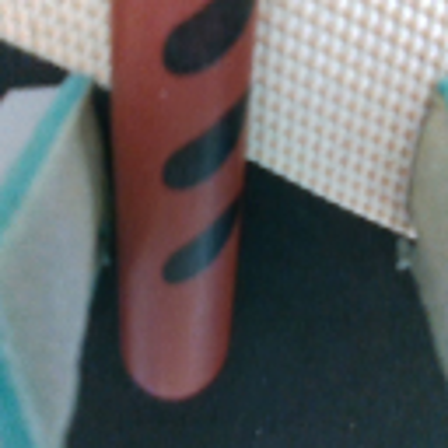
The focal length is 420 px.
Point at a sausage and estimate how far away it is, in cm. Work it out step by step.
Pixel: (183, 194)
Opposite edges: (117, 199), (239, 199)
Span in pixels = 239 - 117 = 122 px
Physical span ≈ 1.6 cm
Depth = focal length · physical span / span in pixels = 420 · 1.6 / 122 = 5.5 cm
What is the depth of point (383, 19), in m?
0.05
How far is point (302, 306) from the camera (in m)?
0.07
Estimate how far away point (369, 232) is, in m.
0.07
